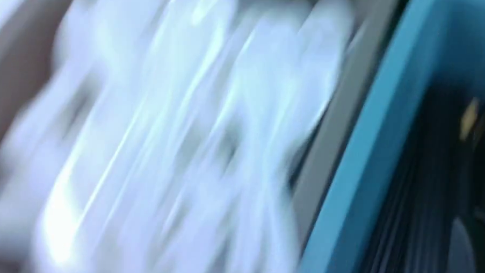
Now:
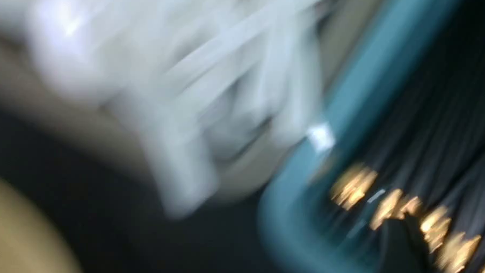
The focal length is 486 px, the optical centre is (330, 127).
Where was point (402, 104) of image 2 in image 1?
[383, 246]
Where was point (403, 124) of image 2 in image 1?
[389, 265]
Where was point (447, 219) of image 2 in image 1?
out of view
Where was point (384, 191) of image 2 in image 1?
out of view
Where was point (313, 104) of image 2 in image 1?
[298, 259]
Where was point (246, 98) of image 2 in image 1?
[235, 270]
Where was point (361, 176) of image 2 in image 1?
out of view
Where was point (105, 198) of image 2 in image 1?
out of view
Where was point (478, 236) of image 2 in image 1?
out of view
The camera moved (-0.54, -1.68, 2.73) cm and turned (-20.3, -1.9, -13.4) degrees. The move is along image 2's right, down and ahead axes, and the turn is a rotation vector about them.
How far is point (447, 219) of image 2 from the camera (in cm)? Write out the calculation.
Match in image 1: out of view, so can't triangulate
Depth ≈ 32.5 cm
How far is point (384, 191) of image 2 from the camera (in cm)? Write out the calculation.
Match in image 1: out of view, so can't triangulate
Depth ≈ 32.3 cm
